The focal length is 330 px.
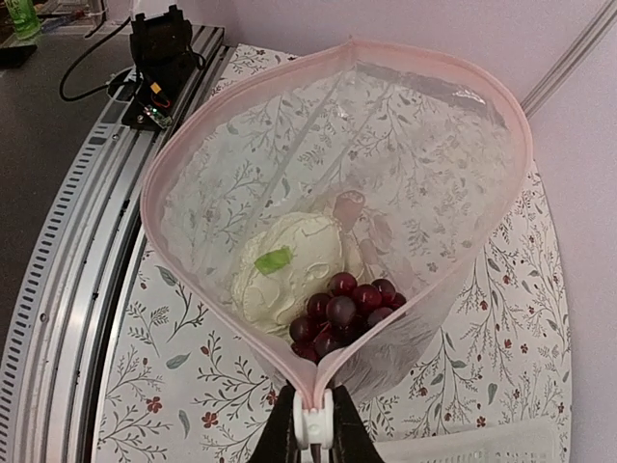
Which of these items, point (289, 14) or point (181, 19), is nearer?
point (181, 19)

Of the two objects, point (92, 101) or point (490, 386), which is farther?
point (92, 101)

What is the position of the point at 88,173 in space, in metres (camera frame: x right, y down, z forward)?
(-0.313, -0.079, 0.388)

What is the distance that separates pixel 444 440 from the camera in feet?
0.86

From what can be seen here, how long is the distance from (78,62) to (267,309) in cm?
60.8

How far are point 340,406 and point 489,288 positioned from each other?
18.12 inches

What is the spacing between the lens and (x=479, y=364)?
0.39m

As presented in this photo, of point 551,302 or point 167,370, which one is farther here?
point 551,302

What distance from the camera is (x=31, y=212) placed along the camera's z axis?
34.1 centimetres

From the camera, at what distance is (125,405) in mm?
283

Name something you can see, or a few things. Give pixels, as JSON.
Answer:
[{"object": "zipper", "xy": [145, 198]}, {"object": "zip-top bag", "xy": [405, 174]}]

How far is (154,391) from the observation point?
0.979 ft

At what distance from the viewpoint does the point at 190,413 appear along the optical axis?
11.72 inches

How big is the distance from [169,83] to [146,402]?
0.44m

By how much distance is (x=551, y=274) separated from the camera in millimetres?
496

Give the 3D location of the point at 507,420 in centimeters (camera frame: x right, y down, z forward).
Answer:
(28.6, 27.5, 36.0)

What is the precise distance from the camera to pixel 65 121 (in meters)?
0.41

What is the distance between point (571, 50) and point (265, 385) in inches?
33.23
